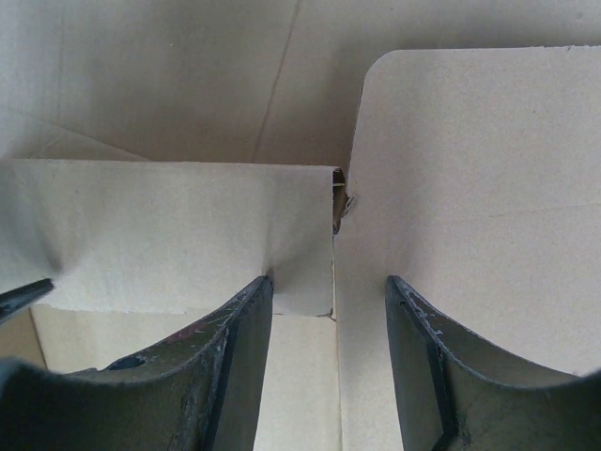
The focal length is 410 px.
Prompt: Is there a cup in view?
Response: No, there is no cup in view.

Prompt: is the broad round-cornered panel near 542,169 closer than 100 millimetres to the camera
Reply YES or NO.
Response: NO.

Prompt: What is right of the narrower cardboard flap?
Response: A wide cardboard panel with a rounded corner

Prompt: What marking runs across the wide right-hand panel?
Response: A faint straight crease line runs across it.

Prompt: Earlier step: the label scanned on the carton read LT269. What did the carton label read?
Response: The carton label read LT269.

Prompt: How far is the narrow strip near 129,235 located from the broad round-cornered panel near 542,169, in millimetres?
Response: Roughly 173 millimetres in a straight line.

